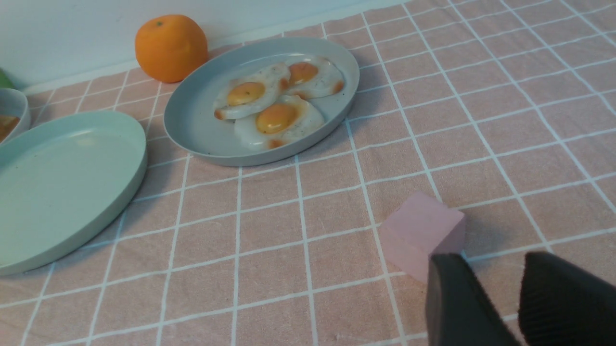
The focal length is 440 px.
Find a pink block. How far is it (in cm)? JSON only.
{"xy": [422, 229], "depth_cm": 24.0}
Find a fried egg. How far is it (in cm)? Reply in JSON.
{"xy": [289, 119], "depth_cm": 38.3}
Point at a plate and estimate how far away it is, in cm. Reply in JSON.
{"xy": [202, 133], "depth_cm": 40.6}
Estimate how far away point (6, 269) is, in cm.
31.6
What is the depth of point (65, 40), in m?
0.533
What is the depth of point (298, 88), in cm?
41.8
